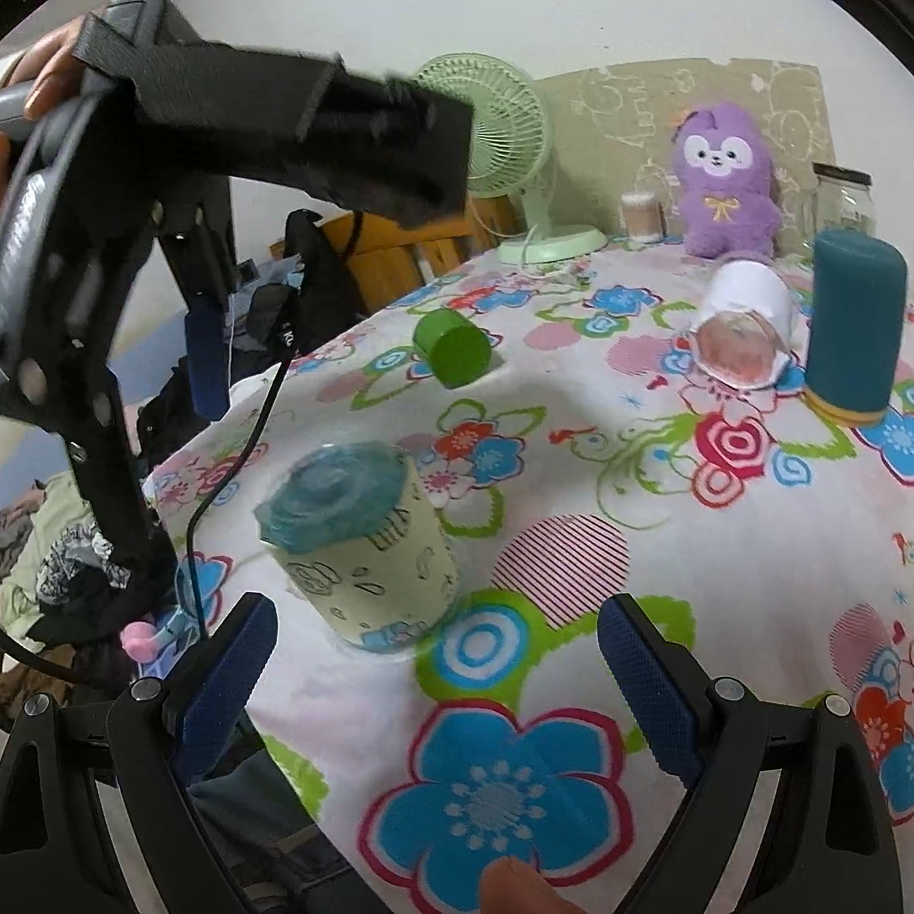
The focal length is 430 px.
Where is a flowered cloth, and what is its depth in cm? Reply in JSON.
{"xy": [686, 563], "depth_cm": 15.7}
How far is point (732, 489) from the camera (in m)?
0.173
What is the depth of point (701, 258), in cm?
41.1
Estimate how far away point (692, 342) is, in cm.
22.6
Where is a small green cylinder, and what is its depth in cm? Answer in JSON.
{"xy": [452, 349], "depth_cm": 30.5}
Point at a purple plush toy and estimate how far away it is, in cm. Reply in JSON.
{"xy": [725, 183], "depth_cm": 32.5}
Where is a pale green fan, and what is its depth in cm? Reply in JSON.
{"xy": [510, 141], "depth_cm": 39.8}
